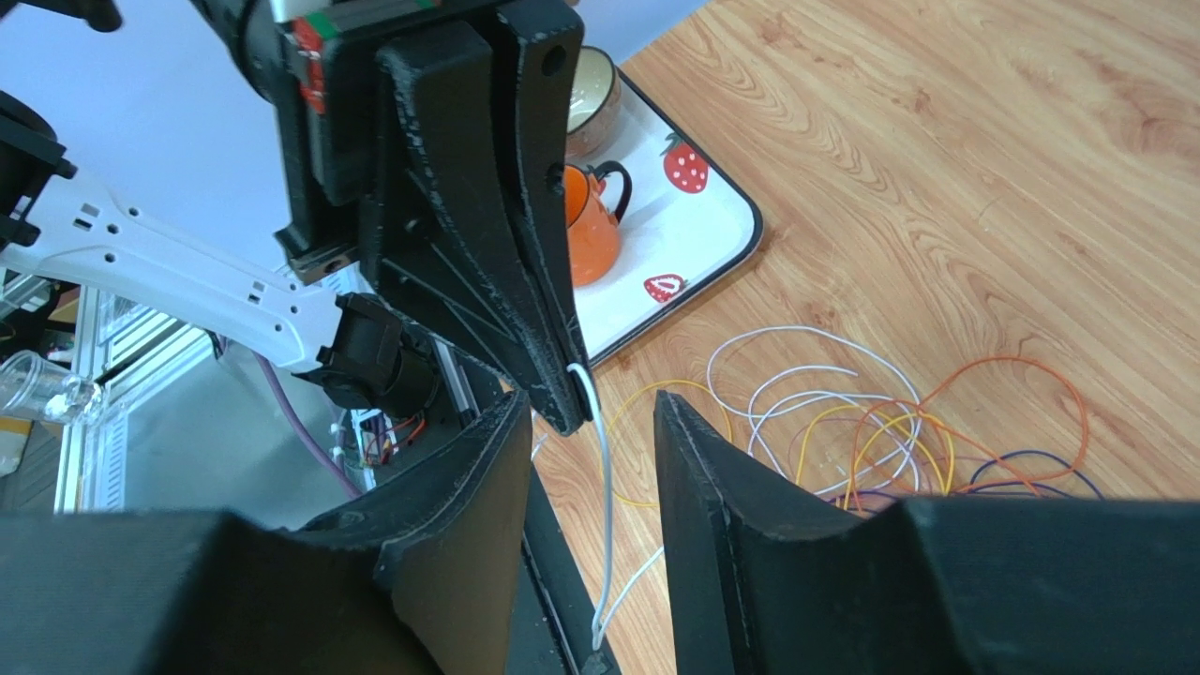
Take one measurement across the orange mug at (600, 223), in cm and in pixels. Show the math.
Physical size ~ 9.9 cm
Endpoints: (596, 167), (605, 273)
Apparent size = sqrt((605 - 596)**2 + (273 - 167)**2) = 106 px
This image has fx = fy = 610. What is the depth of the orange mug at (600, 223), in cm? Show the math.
Distance from the camera = focal length * physical size / apparent size = 610 * 9.9 / 106 = 57.0 cm
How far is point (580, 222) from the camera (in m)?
0.521
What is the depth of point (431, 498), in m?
0.082
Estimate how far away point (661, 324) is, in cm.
54.5
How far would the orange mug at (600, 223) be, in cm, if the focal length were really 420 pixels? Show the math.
Distance from the camera = focal length * physical size / apparent size = 420 * 9.9 / 106 = 39.2 cm
